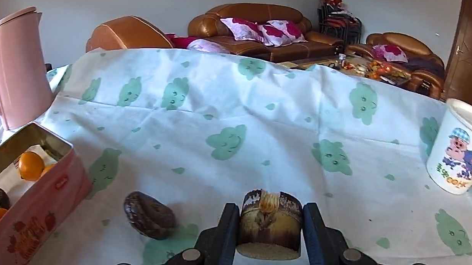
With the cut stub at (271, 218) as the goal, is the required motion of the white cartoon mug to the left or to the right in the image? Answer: left
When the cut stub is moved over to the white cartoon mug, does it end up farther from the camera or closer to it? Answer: farther
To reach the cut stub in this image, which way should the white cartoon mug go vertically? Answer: down
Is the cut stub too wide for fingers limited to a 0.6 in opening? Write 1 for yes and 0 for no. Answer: 1
